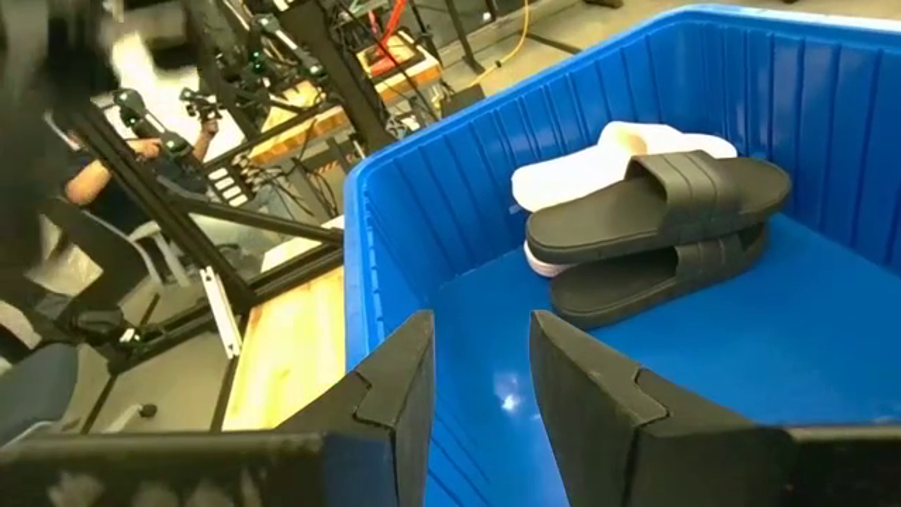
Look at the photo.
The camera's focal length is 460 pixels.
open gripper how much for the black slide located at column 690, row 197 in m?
around 0.088 m
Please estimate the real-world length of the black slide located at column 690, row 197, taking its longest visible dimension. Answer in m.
around 0.234 m
